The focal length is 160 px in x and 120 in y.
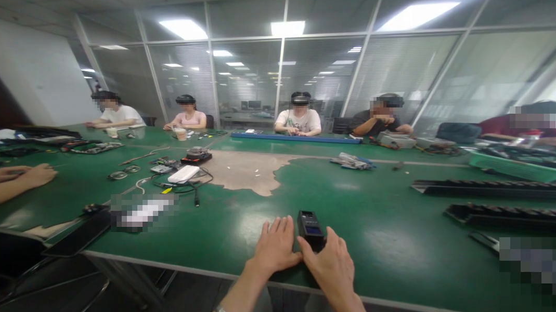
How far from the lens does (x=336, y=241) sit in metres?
0.37

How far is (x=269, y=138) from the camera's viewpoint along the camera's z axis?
1.47m

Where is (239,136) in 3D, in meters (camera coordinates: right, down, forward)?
(-0.368, -0.244, 1.481)

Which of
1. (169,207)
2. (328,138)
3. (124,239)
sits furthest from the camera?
(328,138)

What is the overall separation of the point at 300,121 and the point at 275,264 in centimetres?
187.5

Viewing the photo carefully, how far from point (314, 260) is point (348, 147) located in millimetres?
1477

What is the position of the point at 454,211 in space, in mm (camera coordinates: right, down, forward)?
(593, 251, 646)

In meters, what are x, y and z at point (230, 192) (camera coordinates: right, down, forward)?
(-0.187, 0.186, 0.598)

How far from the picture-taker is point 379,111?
1986mm

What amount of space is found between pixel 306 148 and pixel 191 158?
1138 millimetres

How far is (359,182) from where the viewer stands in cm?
80.0

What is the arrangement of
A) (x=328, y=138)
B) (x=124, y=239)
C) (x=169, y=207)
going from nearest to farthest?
(x=124, y=239) → (x=169, y=207) → (x=328, y=138)

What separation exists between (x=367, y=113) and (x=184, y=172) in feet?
6.76

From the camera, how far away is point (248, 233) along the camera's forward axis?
416mm

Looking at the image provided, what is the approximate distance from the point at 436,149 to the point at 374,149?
452 mm

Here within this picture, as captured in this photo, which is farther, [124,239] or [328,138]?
[328,138]

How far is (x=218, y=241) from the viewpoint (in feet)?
1.27

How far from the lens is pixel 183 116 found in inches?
88.22

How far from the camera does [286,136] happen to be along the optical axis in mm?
1488

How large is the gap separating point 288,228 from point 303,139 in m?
1.23

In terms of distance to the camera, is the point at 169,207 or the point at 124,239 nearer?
the point at 124,239

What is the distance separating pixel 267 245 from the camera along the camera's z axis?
35.6 cm
